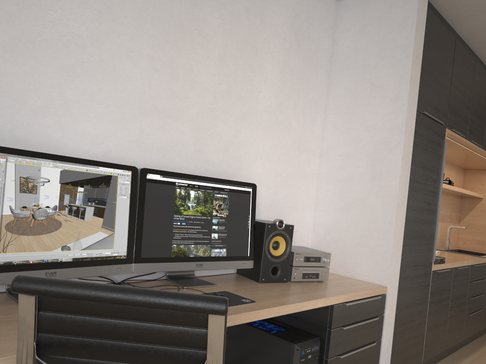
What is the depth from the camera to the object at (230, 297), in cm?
184.4
